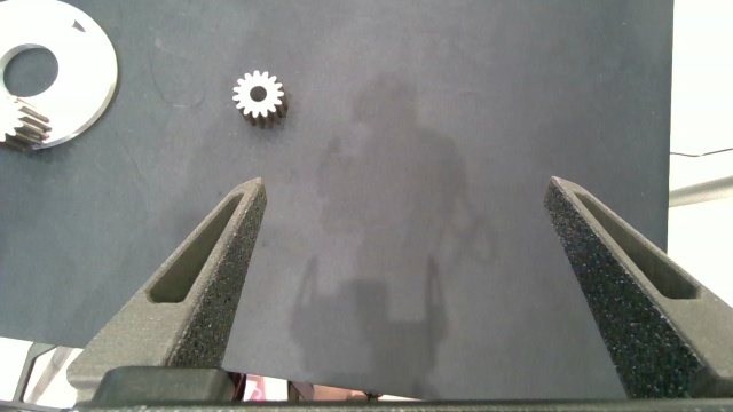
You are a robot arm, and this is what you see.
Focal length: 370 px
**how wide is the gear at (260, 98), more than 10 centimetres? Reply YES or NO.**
NO

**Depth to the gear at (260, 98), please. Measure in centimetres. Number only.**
32.4

